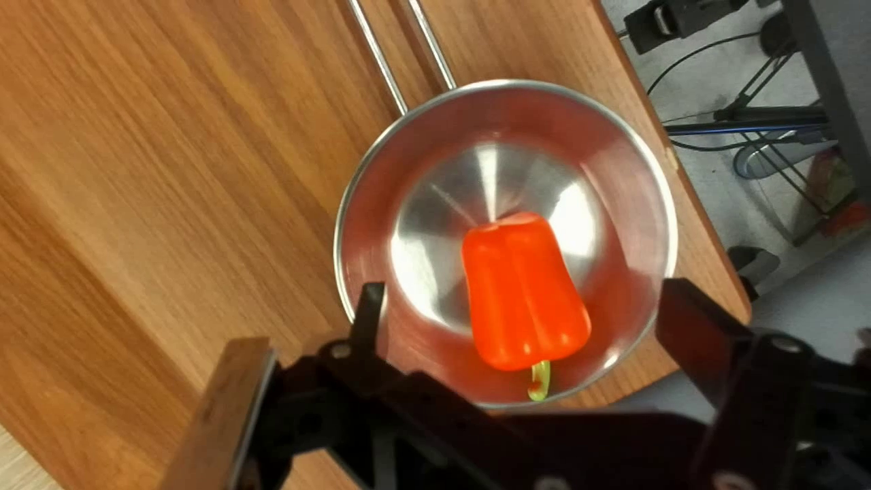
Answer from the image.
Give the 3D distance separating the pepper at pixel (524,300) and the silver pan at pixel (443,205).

58 mm.

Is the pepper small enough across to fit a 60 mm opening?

Yes.

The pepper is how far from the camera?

193 mm.

